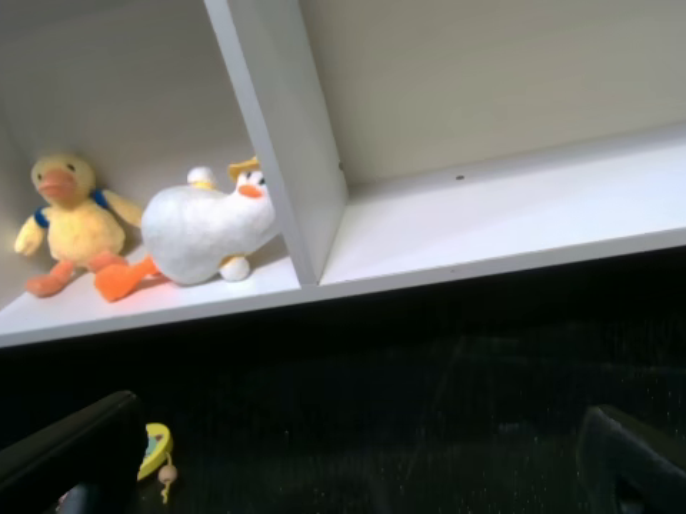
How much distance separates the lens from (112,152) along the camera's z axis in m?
0.462

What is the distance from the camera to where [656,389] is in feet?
0.912

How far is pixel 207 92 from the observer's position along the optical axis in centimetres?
42.9

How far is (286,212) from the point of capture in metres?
0.304

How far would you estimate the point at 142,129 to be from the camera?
45.0 centimetres

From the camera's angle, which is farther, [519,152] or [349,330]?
[519,152]

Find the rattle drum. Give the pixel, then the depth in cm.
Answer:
(157,456), 33.2 cm

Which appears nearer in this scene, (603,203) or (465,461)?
(465,461)

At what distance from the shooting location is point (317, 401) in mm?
349

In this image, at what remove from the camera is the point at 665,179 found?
13.35 inches

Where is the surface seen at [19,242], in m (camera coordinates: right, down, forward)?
(-0.295, -0.014, 0.442)

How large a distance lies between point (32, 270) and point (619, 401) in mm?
509

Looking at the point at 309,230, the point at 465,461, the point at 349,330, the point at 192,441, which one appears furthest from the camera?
the point at 349,330

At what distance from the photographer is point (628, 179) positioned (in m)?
0.355

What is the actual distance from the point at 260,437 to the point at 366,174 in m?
0.281

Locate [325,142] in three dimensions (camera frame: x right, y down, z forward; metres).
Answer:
(-0.015, -0.103, 0.424)

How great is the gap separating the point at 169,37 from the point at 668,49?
0.450m

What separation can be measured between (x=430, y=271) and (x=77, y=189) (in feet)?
1.114
